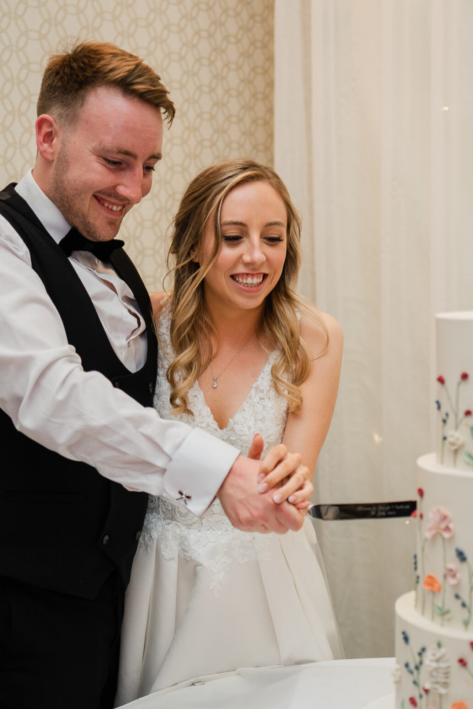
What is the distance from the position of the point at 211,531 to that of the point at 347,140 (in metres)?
1.36

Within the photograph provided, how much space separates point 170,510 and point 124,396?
1.65ft

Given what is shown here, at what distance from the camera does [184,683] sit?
65.0 inches

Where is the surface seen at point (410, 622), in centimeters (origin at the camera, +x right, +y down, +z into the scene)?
(23, 36, 119)

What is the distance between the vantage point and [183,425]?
1481 millimetres

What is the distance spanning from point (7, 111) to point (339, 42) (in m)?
0.99

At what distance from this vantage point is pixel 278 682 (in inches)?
60.5

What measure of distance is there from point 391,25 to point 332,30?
26 cm

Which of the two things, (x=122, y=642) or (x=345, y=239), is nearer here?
(x=122, y=642)

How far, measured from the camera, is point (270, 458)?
4.78ft

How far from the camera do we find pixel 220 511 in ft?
6.29

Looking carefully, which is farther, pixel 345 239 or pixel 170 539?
pixel 345 239

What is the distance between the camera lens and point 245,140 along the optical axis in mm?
3134

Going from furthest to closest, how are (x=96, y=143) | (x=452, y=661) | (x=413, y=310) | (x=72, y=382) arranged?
(x=413, y=310)
(x=96, y=143)
(x=72, y=382)
(x=452, y=661)

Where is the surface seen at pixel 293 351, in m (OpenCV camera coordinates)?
(0.13, -0.01, 2.08)

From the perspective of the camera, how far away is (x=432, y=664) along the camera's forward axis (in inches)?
45.3

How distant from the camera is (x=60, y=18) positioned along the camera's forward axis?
256cm

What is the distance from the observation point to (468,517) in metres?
1.15

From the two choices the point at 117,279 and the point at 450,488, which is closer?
the point at 450,488

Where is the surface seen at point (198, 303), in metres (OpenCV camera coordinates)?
(-0.09, -0.12, 2.09)

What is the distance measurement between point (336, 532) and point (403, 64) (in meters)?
1.36

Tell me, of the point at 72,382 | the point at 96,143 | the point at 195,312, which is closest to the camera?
the point at 72,382

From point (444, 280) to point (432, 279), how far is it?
0.03 m
